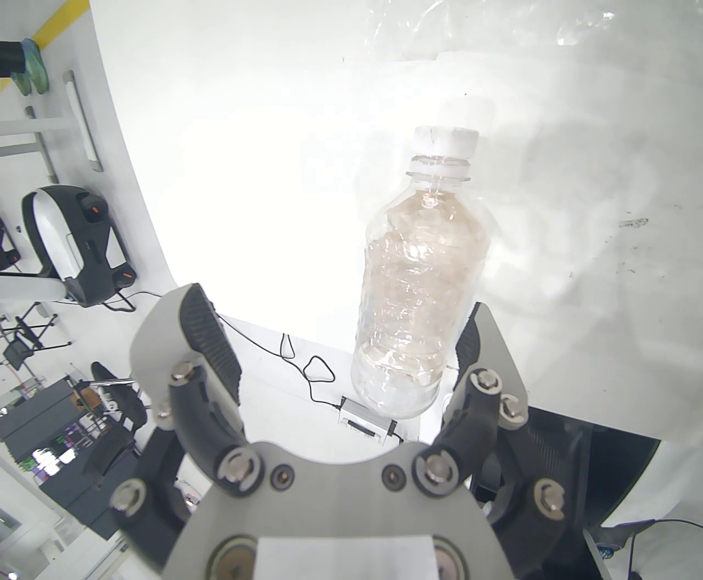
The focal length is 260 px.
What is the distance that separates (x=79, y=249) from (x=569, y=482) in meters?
2.180

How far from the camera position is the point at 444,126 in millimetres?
147

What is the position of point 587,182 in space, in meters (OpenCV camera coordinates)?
(0.130, -0.058, 0.130)

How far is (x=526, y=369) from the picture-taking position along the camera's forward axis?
0.630 feet

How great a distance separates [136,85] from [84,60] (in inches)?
60.07

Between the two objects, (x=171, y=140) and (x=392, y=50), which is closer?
(x=392, y=50)

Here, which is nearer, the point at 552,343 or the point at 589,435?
the point at 552,343

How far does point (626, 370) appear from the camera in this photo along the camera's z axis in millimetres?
161

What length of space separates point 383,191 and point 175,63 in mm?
203

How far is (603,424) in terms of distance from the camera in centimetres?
18.2

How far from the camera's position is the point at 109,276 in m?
1.515

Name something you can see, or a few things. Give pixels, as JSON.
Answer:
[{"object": "clear plastic bottle", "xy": [419, 285]}]

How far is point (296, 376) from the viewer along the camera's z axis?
1.365 m

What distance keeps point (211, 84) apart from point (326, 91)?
103 mm

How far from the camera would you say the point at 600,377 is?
0.170 metres

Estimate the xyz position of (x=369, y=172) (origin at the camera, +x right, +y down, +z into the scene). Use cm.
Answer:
(1.9, -8.1, 17.6)

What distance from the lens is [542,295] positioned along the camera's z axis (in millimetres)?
165

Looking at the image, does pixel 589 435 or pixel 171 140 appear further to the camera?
pixel 589 435
